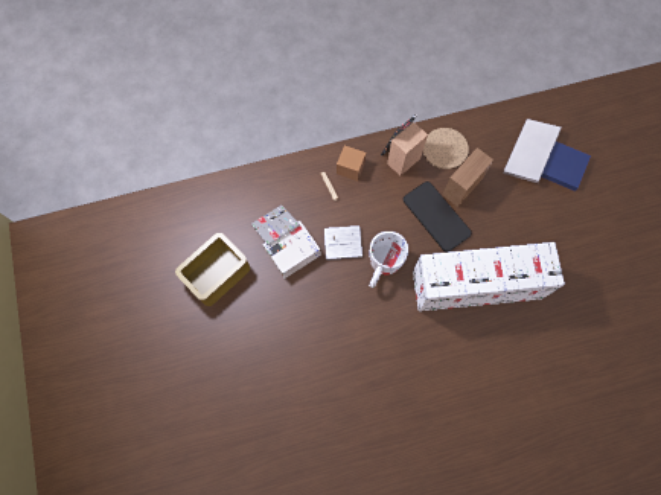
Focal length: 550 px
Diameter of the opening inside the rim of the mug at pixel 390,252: 64 mm
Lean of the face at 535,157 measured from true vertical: 76°
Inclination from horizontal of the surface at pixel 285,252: 0°
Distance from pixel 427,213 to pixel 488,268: 195 mm
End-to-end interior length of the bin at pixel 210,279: 97 mm
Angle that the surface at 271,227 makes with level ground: 34°
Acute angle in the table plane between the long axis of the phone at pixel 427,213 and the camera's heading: 34°
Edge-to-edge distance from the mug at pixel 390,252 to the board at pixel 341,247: 15 mm
